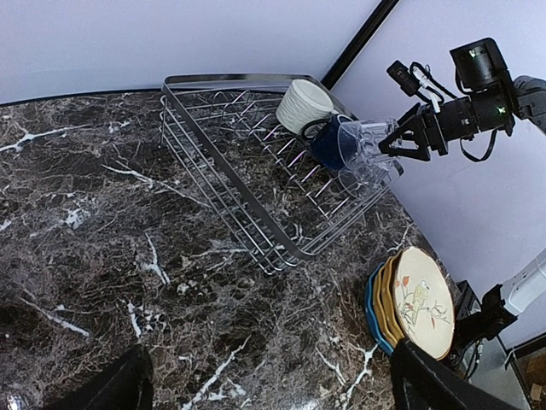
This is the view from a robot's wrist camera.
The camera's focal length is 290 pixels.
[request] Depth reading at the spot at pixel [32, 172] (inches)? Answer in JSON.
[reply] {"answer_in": 12}
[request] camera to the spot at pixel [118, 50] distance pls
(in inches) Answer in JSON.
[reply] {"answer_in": 17}
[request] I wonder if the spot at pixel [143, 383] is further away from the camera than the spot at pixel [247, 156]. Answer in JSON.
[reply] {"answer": false}
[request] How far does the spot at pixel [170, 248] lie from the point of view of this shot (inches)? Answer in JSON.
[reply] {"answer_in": 14}
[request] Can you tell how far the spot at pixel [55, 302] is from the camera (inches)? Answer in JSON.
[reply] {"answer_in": 9}
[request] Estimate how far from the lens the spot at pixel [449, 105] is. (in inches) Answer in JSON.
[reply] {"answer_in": 13}
